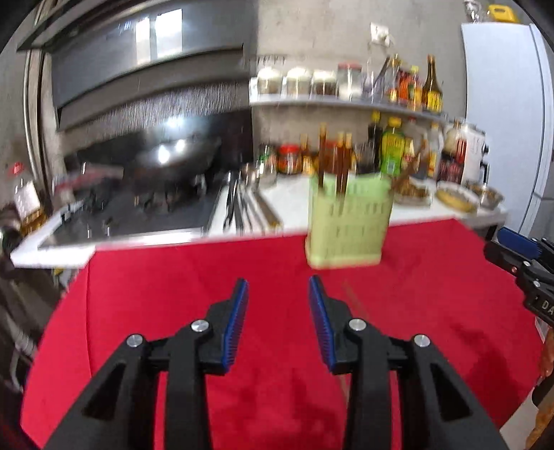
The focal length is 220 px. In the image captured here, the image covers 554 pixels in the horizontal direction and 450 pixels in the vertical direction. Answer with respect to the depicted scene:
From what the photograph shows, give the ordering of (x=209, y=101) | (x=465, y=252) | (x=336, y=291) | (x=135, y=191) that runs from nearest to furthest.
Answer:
(x=336, y=291)
(x=465, y=252)
(x=135, y=191)
(x=209, y=101)

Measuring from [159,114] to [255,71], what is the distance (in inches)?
15.31

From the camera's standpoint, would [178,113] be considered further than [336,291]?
Yes

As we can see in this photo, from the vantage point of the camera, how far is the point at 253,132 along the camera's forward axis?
2.492 ft

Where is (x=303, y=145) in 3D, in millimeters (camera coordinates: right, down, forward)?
(103, -303, 801)

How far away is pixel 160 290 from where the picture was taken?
322 millimetres

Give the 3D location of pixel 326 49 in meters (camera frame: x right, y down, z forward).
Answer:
(0.180, -0.653, 0.608)

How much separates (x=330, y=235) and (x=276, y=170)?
0.44 meters

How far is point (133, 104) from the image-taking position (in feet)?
2.05

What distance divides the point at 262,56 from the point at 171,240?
2.230 feet

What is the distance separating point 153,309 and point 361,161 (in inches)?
31.81

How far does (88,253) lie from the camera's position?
40.9cm

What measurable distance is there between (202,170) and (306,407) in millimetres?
586

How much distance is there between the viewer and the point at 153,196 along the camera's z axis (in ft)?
1.91

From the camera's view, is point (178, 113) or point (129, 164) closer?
point (129, 164)

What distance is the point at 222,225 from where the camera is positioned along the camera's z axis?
50.7 cm

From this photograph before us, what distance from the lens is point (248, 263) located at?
383 millimetres

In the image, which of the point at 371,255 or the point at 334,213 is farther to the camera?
the point at 371,255

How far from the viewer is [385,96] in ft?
2.08

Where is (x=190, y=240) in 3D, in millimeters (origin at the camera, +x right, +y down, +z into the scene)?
(-186, 32, 447)

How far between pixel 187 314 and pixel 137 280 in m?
0.14

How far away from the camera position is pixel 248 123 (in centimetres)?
73.5

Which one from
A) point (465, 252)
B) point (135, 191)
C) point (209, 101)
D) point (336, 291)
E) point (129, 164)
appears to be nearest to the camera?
point (336, 291)
